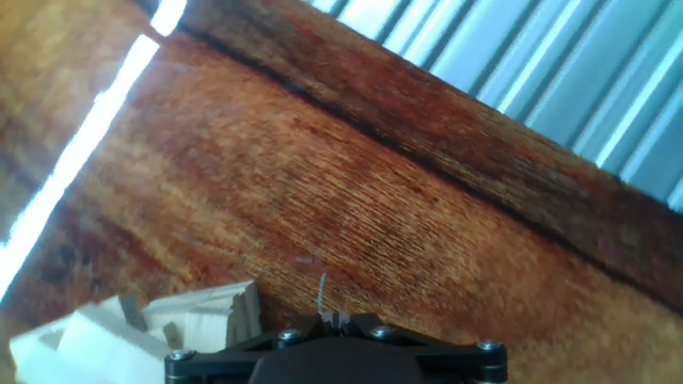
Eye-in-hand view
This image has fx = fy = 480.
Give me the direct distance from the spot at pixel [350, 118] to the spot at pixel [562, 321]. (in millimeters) Around 212 millimeters, point to point.
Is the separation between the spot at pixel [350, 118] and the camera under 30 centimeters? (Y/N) N
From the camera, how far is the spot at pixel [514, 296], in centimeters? That's 34.9 centimeters.
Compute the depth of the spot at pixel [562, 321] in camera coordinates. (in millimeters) Looks like 347 millimeters.
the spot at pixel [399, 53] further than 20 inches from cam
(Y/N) N
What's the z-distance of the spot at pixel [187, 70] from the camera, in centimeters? Close to 36.4 centimeters.
